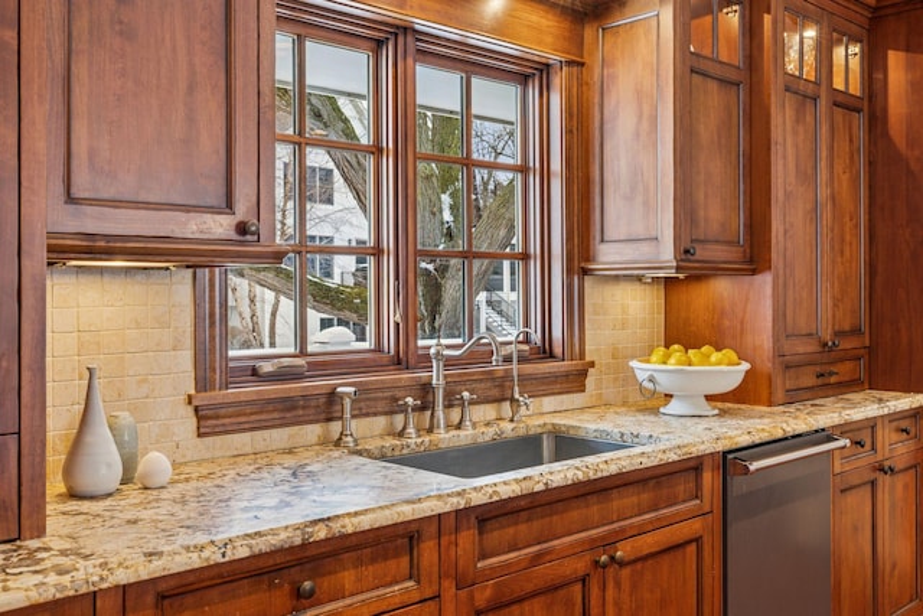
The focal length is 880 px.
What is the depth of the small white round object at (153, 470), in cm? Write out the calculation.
Edge pixels: (135, 473), (173, 473)
Actual span ~ 7.9 cm
Span in the image = 173 - 135 = 38 px
Depth = focal length * actual span / span in the image = 880 * 7.9 / 38 = 182.9 cm
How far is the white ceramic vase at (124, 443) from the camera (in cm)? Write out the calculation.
Edge pixels: (118, 411), (133, 481)
Actual span ~ 15.6 cm
Span in the image = sqrt((133 - 118)**2 + (481 - 411)**2) = 72 px
Depth = focal length * actual span / span in the image = 880 * 15.6 / 72 = 190.7 cm
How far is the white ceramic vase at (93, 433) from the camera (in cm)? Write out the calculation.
Edge pixels: (92, 365), (92, 498)
Actual span ~ 27.0 cm
Span in the image = 498 - 365 = 133 px
Depth = focal length * actual span / span in the image = 880 * 27.0 / 133 = 178.6 cm
